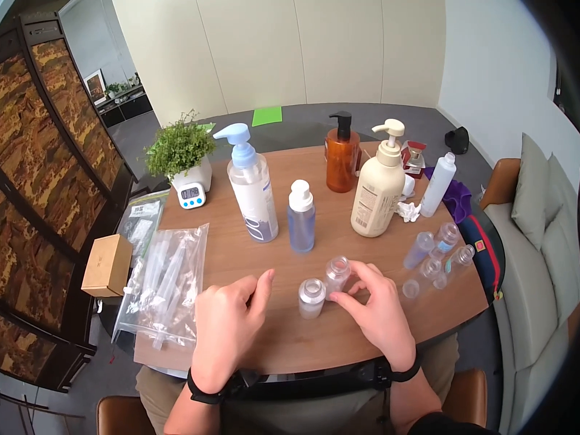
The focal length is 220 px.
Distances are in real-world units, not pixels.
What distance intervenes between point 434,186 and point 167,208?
658mm

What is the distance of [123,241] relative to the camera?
44.8cm

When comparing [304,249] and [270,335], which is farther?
[304,249]

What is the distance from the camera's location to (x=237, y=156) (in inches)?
12.16

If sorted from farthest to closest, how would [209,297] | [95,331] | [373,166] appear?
1. [95,331]
2. [373,166]
3. [209,297]

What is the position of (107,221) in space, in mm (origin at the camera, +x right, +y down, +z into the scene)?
(-1225, 27, 1133)

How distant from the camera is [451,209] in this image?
1.577 ft

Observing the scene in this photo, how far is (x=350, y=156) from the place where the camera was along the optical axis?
46.6cm

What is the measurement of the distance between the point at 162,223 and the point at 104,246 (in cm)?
18.5

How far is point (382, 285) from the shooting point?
0.275 meters

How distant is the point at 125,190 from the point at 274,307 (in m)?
1.640

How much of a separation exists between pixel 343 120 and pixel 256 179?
0.220 metres

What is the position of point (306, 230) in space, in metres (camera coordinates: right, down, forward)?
(0.030, 0.024, 0.401)

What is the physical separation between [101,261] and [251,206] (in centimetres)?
42.3

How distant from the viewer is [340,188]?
1.733 feet

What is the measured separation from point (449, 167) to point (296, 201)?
0.337 meters

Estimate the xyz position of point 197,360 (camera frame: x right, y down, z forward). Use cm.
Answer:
(-11.2, 18.7, 22.6)

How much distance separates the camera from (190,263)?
1.364 feet

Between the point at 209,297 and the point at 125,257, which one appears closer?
the point at 209,297

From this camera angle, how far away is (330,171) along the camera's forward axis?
0.505 metres

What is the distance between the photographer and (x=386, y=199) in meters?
0.341

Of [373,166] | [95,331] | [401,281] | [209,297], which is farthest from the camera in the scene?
[95,331]

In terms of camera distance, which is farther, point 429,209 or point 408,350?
point 429,209
